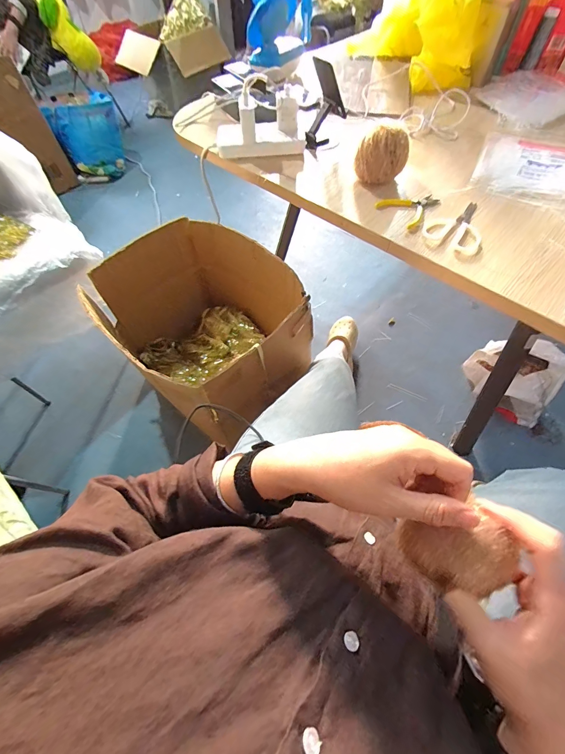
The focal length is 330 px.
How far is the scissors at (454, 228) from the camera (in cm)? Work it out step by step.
Edge pixels: (422, 236), (480, 236)
Real size across the view ≈ 10.0 cm
Size in the image = 480 - 422 = 58 px
Distance = focal length × real size / size in the image = 330 × 10.0 / 58 = 56.9 cm
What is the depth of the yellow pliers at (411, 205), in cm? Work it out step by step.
Edge pixels: (375, 207), (440, 202)
Real size across the view ≈ 11.8 cm
Size in the image = √((440 - 375)² + (207 - 202)²) = 65 px
Distance = focal length × real size / size in the image = 330 × 11.8 / 65 = 59.9 cm
